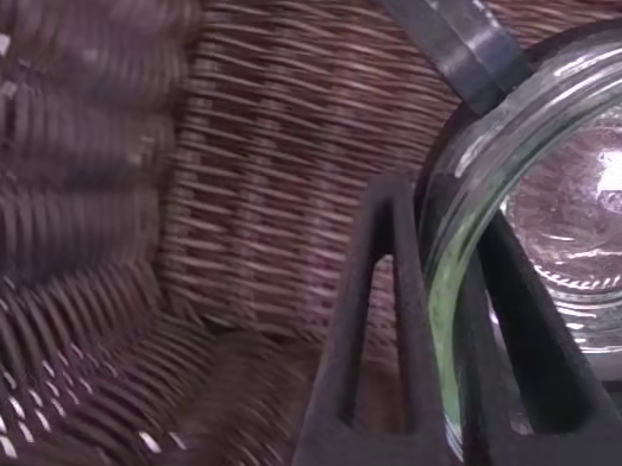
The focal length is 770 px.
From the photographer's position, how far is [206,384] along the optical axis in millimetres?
203

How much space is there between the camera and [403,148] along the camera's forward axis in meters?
0.24

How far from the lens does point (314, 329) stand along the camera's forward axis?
0.776 ft

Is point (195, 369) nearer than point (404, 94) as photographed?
Yes

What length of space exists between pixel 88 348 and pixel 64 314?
0.40 inches

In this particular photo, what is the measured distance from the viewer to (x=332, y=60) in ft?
0.79

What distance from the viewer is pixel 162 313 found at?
0.23 meters

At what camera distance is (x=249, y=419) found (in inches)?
7.53

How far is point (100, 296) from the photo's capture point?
0.20 m

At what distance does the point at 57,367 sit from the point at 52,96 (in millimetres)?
61

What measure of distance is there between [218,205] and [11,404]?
0.10m

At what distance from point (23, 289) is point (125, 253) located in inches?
1.90

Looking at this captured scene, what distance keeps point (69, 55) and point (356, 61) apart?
94mm

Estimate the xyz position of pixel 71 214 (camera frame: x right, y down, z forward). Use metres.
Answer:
(-0.058, -0.004, 0.192)

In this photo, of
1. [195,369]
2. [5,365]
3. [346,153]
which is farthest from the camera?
[346,153]

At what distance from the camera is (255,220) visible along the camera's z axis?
0.786 ft

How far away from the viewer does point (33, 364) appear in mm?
170

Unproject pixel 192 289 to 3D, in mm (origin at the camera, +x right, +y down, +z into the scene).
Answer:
(-35, 17, 235)

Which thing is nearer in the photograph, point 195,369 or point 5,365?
point 5,365

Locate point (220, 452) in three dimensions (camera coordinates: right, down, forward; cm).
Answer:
(-2.0, 5.0, 17.6)

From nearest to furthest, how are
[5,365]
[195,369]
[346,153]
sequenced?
[5,365]
[195,369]
[346,153]
